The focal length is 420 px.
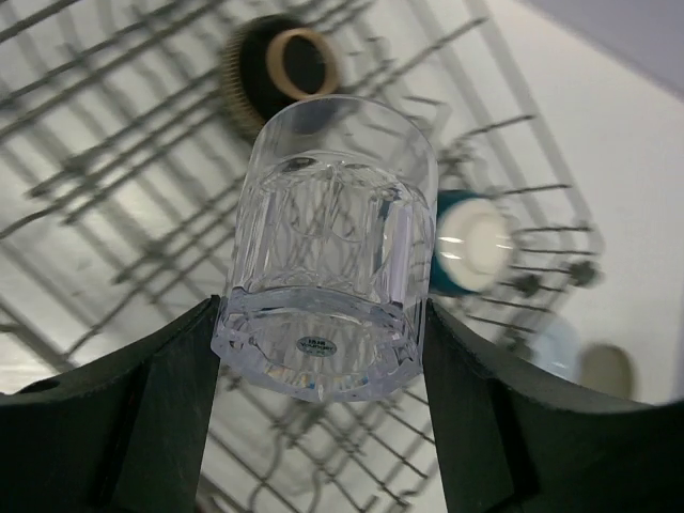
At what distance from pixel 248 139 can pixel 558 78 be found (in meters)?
0.438

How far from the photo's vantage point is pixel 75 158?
31.6 centimetres

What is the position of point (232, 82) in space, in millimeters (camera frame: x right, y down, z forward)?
(-84, -137, 324)

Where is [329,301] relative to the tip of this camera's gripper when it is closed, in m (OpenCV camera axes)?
(0.003, -0.006, -0.033)

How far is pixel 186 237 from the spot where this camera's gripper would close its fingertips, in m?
0.242

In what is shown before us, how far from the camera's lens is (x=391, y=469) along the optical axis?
461mm

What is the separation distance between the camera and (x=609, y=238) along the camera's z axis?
24.28 inches

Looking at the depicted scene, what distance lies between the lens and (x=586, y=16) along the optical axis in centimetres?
51.9

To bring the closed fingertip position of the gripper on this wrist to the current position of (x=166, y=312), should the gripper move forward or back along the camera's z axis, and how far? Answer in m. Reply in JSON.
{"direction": "forward", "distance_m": 0.202}

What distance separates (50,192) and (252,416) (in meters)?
0.250

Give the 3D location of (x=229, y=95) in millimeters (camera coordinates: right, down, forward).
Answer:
(-88, -129, 329)

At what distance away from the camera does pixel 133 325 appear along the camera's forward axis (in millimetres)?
341

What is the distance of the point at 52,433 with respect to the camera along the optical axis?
56 mm

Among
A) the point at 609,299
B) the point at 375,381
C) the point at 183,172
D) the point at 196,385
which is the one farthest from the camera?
the point at 609,299

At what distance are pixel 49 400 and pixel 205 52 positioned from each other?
36.1 cm

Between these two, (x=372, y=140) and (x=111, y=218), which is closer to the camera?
(x=372, y=140)

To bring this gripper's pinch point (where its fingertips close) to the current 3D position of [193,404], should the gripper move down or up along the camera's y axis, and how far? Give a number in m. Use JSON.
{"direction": "down", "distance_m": 0.020}

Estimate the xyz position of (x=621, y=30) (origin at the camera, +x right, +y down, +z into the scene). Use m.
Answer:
(0.364, -0.297, 0.536)

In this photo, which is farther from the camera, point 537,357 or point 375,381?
point 537,357

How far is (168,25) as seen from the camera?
341mm

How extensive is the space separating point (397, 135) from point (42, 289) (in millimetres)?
304

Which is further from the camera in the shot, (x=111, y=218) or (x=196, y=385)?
(x=111, y=218)

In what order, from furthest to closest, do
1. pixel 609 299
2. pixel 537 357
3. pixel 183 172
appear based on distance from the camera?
pixel 609 299 → pixel 537 357 → pixel 183 172

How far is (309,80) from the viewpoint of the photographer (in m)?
0.327

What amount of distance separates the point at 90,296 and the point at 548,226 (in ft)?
1.742

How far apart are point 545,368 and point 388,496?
266 mm

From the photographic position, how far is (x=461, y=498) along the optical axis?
0.301 feet
